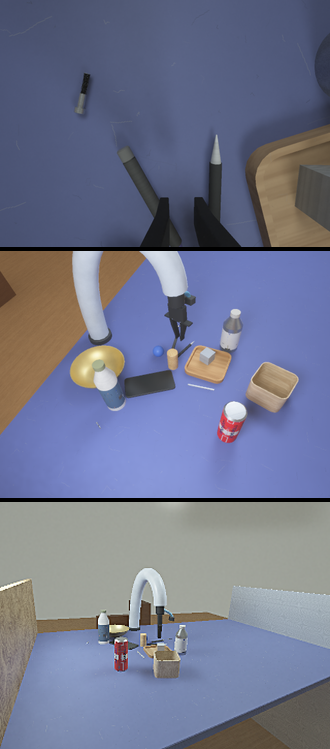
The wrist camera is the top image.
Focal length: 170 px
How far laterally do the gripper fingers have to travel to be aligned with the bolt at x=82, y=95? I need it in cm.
left: 7 centimeters
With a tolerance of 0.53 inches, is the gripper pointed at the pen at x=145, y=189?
no
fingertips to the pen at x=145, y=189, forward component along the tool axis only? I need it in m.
0.02 meters
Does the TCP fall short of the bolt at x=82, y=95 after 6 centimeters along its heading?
no
